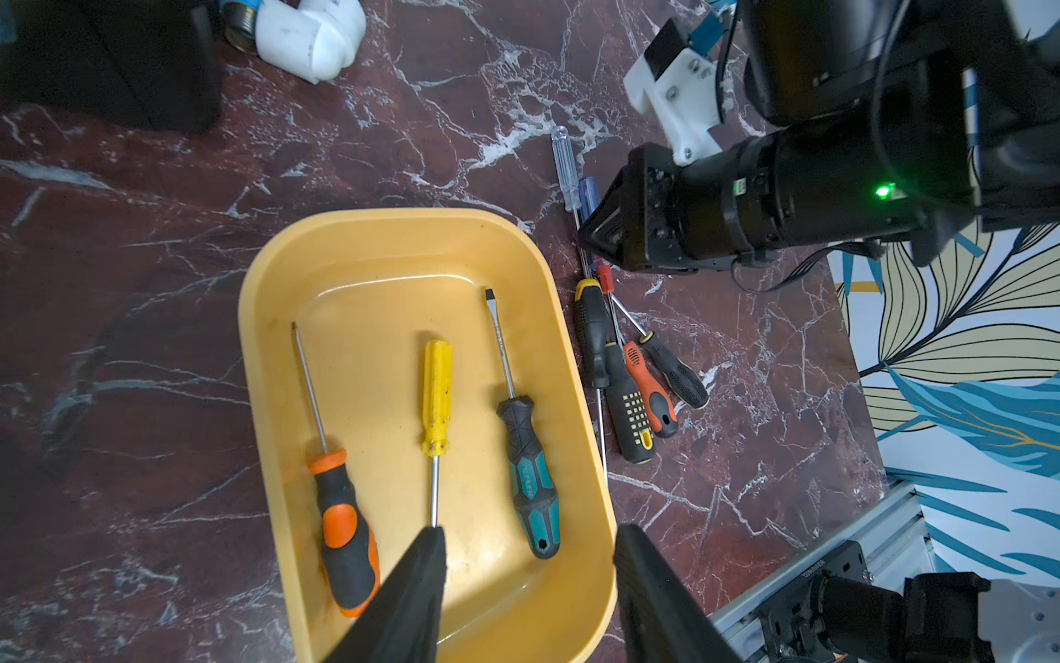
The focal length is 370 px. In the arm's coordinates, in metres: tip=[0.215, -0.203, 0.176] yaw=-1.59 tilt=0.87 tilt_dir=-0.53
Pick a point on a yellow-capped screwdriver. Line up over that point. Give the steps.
Yellow-capped screwdriver: pixel (439, 351)
Going straight down, the gripper lands at: (398, 479)
Offset right in the image ≈ 0.015 m
Offset up in the image ≈ 0.072 m
Image right, in the arm's axes = (cos(yaw), sin(yaw)) = (cos(-1.59), sin(-1.59)) = (-0.019, -1.000)
Image up, in the arm's axes = (-sin(yaw), cos(yaw)) = (1.000, -0.019)
Move = offset right · image right + offset up · image up = 0.015 · (-0.019, -1.000) + 0.072 · (1.000, -0.019) = (0.072, -0.016) m
Target = tip + move = (0.215, -0.203) + (0.072, -0.016) = (0.287, -0.219) m
Distance to move = √(0.072² + (-0.016)²) = 0.074 m
Lined up to begin with (within 0.02 m)? 0.074 ≥ 0.02, so no
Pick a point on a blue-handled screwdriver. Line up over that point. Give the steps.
Blue-handled screwdriver: pixel (531, 479)
Going straight down, the gripper lands at: (398, 479)
Offset right in the image ≈ 0.079 m
Offset up in the image ≈ -0.002 m
Image right, in the arm's axes = (cos(yaw), sin(yaw)) = (cos(-1.59), sin(-1.59)) = (-0.019, -1.000)
Image up, in the arm's axes = (-sin(yaw), cos(yaw)) = (1.000, -0.019)
Move = offset right · image right + offset up · image up = 0.079 · (-0.019, -1.000) + (-0.002) · (1.000, -0.019) = (-0.004, -0.079) m
Target = tip + move = (0.215, -0.203) + (-0.004, -0.079) = (0.211, -0.282) m
Distance to move = √((-0.004)² + (-0.079)²) = 0.079 m
Lined up to begin with (within 0.02 m)? 0.079 ≥ 0.02, so no
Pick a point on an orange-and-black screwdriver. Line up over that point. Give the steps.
Orange-and-black screwdriver: pixel (348, 551)
Going straight down, the gripper lands at: (398, 479)
Offset right in the image ≈ -0.027 m
Offset up in the image ≈ -0.030 m
Image right, in the arm's axes = (cos(yaw), sin(yaw)) = (cos(-1.59), sin(-1.59)) = (-0.019, -1.000)
Image up, in the arm's axes = (-sin(yaw), cos(yaw)) = (1.000, -0.019)
Move = offset right · image right + offset up · image up = -0.027 · (-0.019, -1.000) + (-0.030) · (1.000, -0.019) = (-0.029, 0.028) m
Target = tip + move = (0.215, -0.203) + (-0.029, 0.028) = (0.186, -0.175) m
Distance to move = √((-0.029)² + 0.028²) = 0.040 m
Lined up to begin with (within 0.02 m)? 0.040 ≥ 0.02, so no
